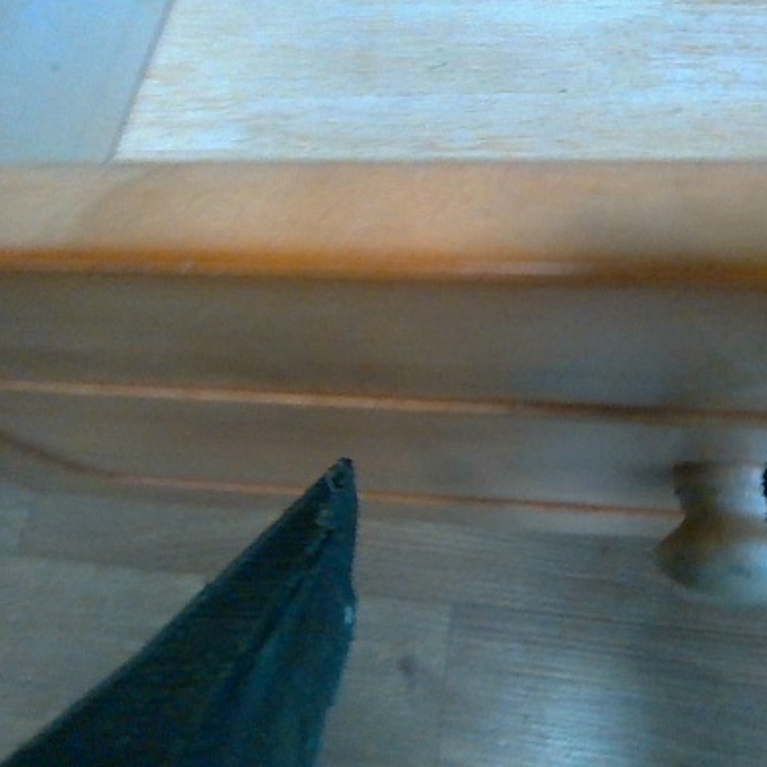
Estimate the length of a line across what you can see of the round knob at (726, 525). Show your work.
Physical size ≈ 2.0 cm
Edge pixels: (726, 462), (726, 604)
Size in pixels = 604 − 462 = 142 px
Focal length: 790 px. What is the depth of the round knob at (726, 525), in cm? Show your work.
Depth = focal length × physical size ÷ size in pixels = 790 × 2.0 ÷ 142 = 11.1 cm
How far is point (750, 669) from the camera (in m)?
0.416
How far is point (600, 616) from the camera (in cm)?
44.0
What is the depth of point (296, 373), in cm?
9.9
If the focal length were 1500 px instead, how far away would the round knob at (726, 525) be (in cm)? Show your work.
Depth = focal length × physical size ÷ size in pixels = 1500 × 2.0 ÷ 142 = 21.1 cm
